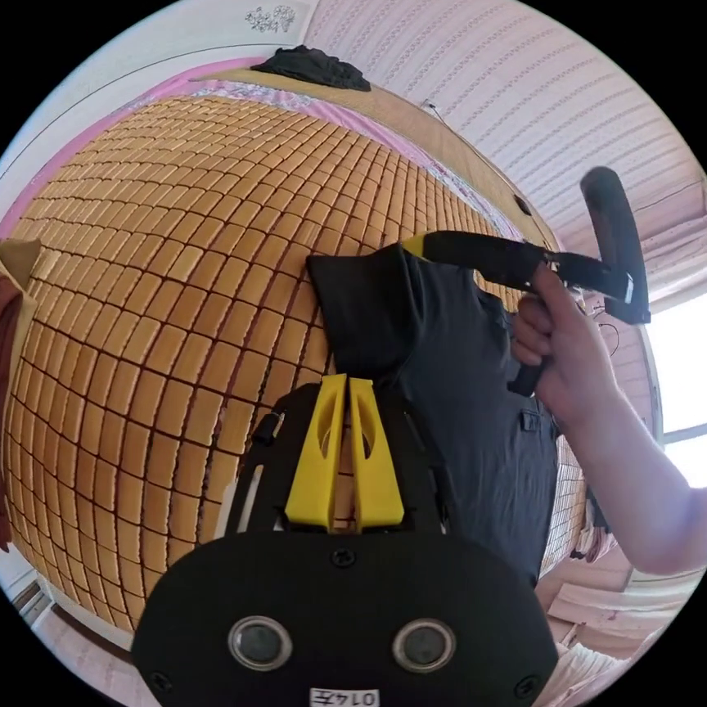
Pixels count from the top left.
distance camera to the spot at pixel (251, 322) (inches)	7.1
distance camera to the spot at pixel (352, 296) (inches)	9.0
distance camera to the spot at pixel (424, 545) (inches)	1.7
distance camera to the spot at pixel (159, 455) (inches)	4.7
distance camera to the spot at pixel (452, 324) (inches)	11.3
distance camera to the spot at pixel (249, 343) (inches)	6.9
